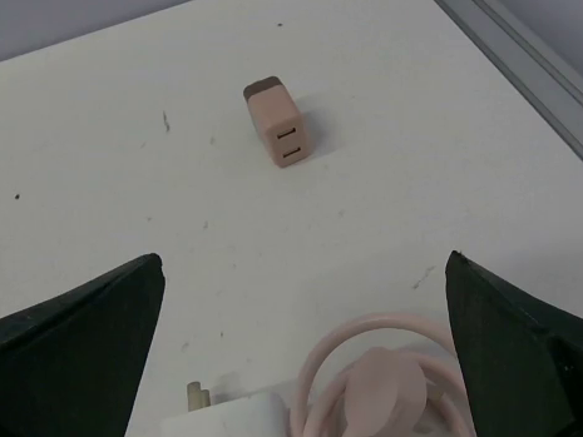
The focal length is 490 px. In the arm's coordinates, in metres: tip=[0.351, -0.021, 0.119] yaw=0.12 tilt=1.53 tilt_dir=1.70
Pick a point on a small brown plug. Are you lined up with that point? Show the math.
Small brown plug: pixel (276, 115)
Spot straight below the gripper: (342, 373)
Offset right in the image ≈ -0.035 m
Offset up in the image ≈ 0.153 m
Image right, in the arm's axes = (cos(yaw), sin(yaw)) = (cos(0.12), sin(0.12)) = (0.993, 0.120)
Image up, in the arm's axes = (-sin(yaw), cos(yaw)) = (-0.120, 0.993)
Move = offset right · image right + offset up · image up = -0.035 · (0.993, 0.120) + 0.153 · (-0.120, 0.993) = (-0.053, 0.148) m
New position = tip + move = (0.351, -0.021) + (-0.053, 0.148) = (0.298, 0.127) m
Length of the move = √((-0.053)² + 0.148²) = 0.157 m
Lined up (within 0.02 m)? 0.157 ≥ 0.02, so no
